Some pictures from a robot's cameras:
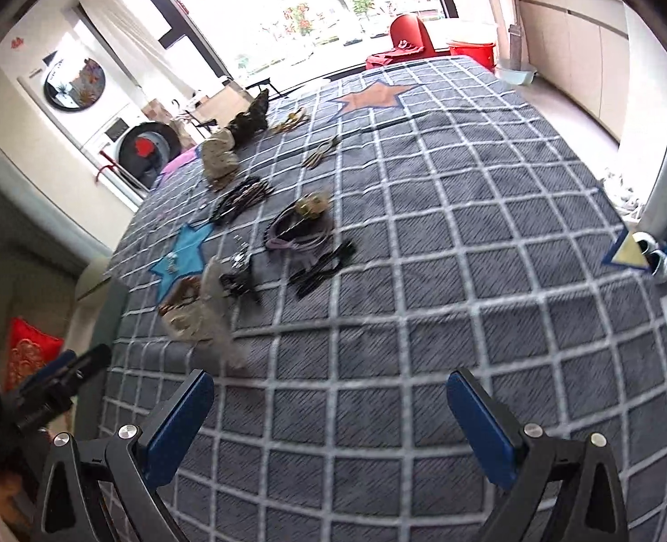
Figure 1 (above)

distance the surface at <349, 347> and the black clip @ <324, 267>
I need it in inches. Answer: About 2.6 inches.
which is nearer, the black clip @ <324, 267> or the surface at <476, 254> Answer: The surface at <476, 254>.
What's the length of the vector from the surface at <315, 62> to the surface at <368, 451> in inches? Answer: About 91.8 inches.
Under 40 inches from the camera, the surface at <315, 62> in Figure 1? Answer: No.
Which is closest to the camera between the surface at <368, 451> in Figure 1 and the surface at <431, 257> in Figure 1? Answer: The surface at <368, 451> in Figure 1.
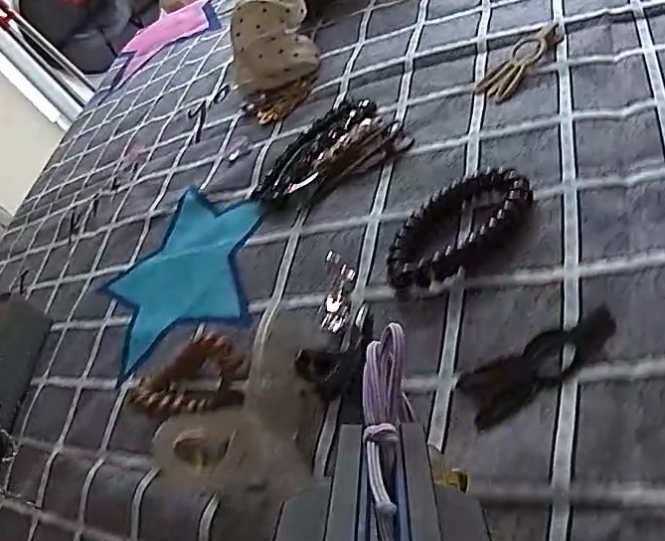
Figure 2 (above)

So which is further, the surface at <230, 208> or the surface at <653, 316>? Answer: The surface at <230, 208>.
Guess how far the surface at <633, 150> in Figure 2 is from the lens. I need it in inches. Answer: About 8.5 inches.
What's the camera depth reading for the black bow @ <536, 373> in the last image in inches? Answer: About 7.3 inches.
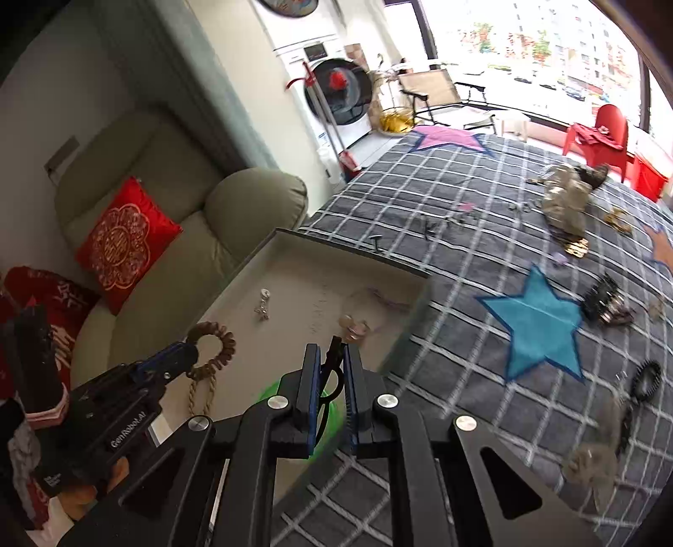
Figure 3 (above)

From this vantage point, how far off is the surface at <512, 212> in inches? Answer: About 10.3 inches.
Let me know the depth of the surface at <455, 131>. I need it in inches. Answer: About 16.8 inches.
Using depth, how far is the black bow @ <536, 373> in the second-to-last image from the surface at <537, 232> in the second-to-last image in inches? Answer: About 2.3 inches.
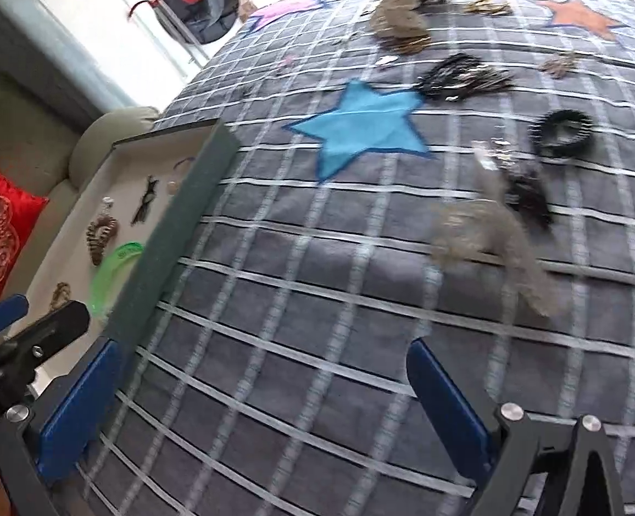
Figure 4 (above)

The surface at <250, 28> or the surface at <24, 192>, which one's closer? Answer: The surface at <250, 28>.
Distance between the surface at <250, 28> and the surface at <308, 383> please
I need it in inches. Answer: About 22.9 inches.
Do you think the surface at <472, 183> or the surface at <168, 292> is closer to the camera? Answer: The surface at <472, 183>.
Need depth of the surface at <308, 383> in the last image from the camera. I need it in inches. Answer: About 6.8 inches.
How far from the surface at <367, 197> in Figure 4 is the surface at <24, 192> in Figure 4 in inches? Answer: About 41.4 inches.
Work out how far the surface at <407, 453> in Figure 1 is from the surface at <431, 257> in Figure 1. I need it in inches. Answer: About 4.7 inches.
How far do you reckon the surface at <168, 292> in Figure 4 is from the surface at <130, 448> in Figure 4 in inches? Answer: About 4.9 inches.
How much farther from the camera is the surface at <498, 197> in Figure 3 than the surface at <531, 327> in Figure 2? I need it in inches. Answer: 3.4 inches.
